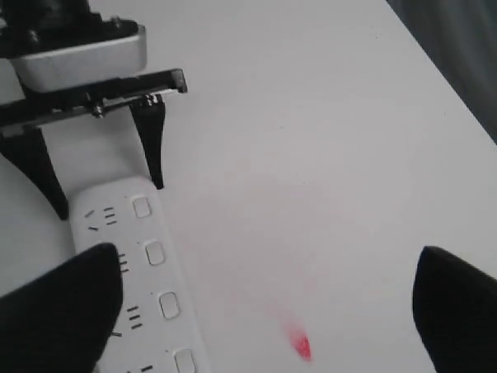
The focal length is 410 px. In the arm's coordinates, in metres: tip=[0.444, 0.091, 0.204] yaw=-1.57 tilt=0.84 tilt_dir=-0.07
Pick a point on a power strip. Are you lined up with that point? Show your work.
Power strip: pixel (154, 355)
Where the gripper would land if it went straight down: (233, 357)
Offset right in the image ≈ -0.057 m
Offset up in the image ≈ -0.002 m
Image right, in the arm's axes = (cos(yaw), sin(yaw)) = (cos(-1.57), sin(-1.57)) = (0.001, -1.000)
Image up, in the arm's axes = (-sin(yaw), cos(yaw)) = (1.000, 0.001)
Move = offset right × image right + offset up × image up = -0.057 × (0.001, -1.000) + (-0.002) × (1.000, 0.001) = (-0.002, 0.057) m
Target = tip + move = (0.444, 0.091) + (-0.002, 0.057) = (0.442, 0.148) m
Distance to move = √((-0.002)² + 0.057²) = 0.057 m
Lined up (within 0.02 m)? 0.057 ≥ 0.02, so no
